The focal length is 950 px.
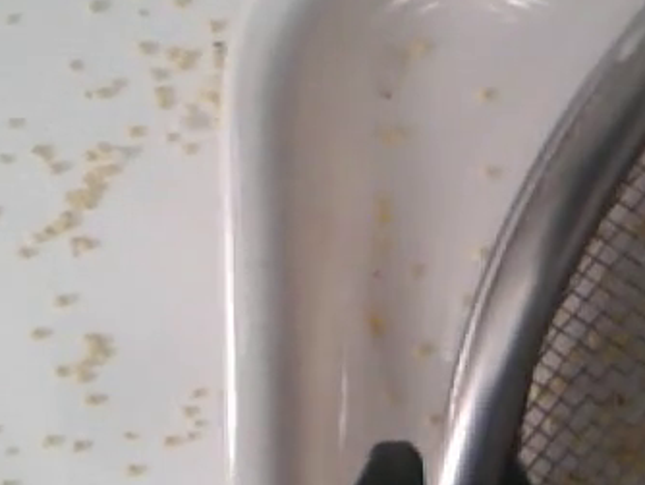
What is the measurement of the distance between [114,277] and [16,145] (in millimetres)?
23

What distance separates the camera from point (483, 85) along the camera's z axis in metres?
0.132

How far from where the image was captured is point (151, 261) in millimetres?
142

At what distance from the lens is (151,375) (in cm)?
14.4

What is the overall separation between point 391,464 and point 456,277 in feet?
0.122

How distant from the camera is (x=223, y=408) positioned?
0.143m

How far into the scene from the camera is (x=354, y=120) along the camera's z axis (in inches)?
5.31

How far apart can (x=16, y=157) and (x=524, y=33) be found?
0.074 meters

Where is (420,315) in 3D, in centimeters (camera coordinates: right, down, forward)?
(1.4, 1.1, 13.7)

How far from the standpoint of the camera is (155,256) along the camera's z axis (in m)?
0.142

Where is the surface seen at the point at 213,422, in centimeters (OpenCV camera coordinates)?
(-1.6, 2.7, 14.3)

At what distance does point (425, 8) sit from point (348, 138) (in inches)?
0.82

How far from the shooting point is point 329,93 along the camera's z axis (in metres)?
0.134

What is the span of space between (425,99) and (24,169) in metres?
0.058

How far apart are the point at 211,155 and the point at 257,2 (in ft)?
0.074

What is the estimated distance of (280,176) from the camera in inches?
5.32

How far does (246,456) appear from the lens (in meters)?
0.140

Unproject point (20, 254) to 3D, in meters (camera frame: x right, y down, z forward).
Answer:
(-0.043, 0.002, 0.144)
